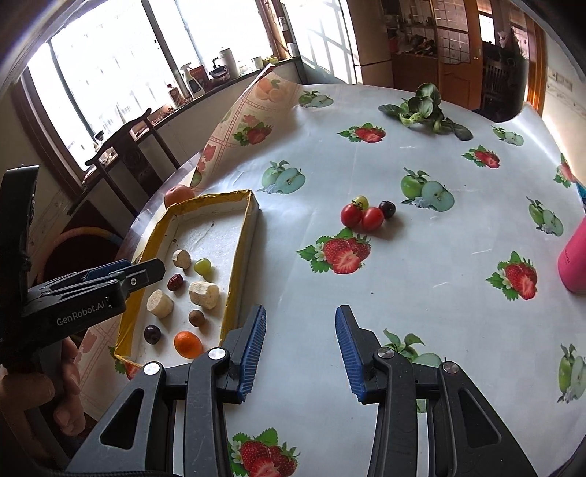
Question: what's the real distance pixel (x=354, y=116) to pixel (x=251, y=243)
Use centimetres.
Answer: roughly 35.6 cm

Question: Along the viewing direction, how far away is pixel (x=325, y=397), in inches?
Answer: 7.3 in, roughly.

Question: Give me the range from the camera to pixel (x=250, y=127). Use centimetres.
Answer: Around 47.9 cm.

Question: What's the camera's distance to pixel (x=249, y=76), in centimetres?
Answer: It's 116.2 cm away.

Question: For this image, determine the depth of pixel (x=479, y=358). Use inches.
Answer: Estimated at 6.2 in.

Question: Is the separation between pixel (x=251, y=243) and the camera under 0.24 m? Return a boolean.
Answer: false

